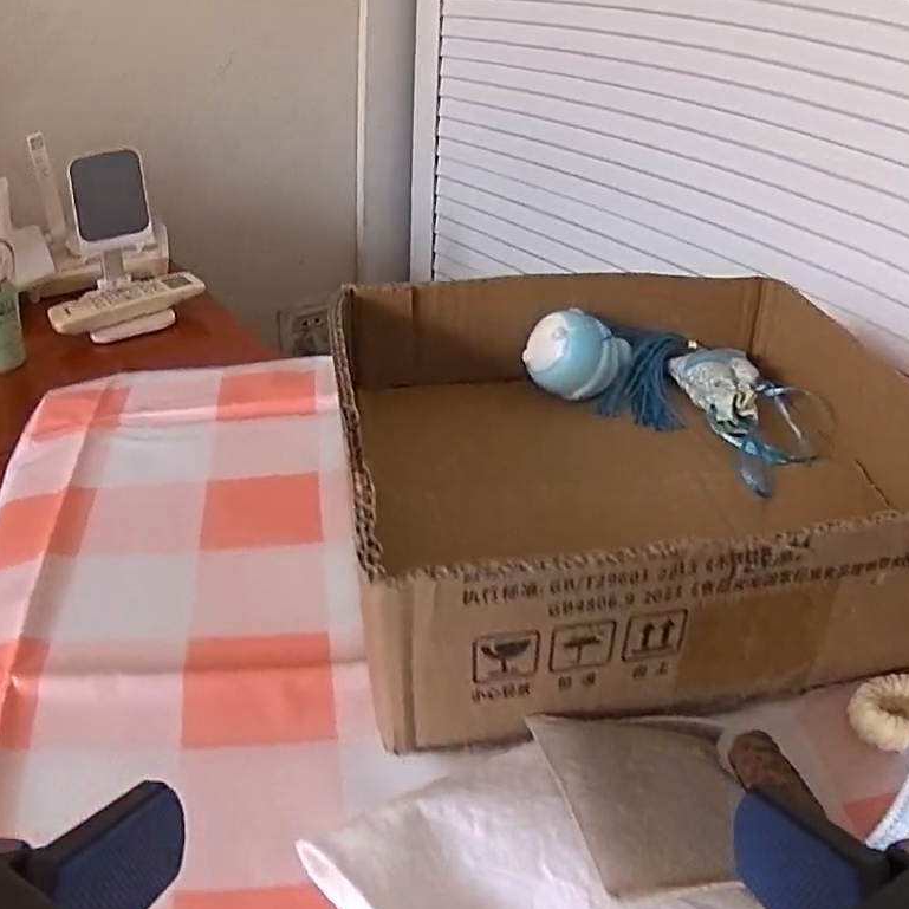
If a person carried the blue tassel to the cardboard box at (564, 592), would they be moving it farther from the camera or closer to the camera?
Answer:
Closer
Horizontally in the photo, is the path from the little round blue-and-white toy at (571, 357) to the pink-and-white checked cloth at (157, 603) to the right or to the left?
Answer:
Left
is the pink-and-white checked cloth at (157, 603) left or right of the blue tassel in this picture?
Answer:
Left
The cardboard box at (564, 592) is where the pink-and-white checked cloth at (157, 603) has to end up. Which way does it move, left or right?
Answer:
Right
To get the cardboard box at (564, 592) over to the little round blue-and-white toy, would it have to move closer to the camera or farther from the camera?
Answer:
Farther
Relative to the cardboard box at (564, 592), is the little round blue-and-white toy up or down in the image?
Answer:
Up
